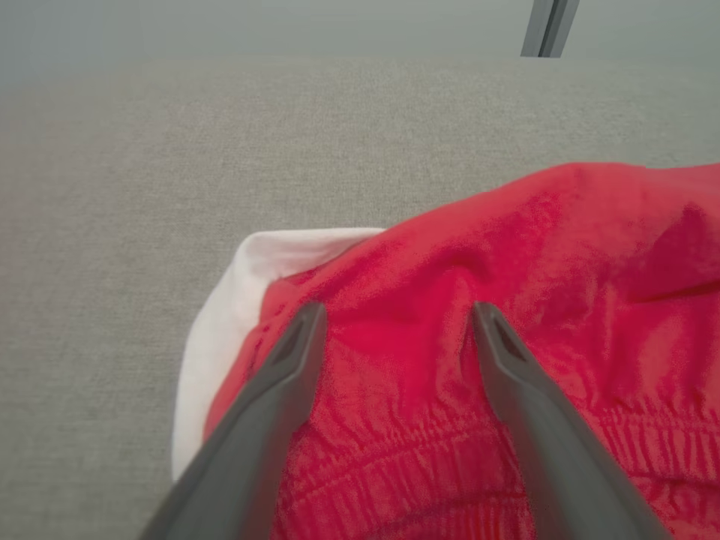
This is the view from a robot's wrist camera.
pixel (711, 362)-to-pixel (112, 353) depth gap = 5cm
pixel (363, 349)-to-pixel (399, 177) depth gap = 7cm
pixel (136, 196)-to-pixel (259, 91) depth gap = 7cm
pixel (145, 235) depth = 17cm
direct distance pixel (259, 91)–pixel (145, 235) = 14cm
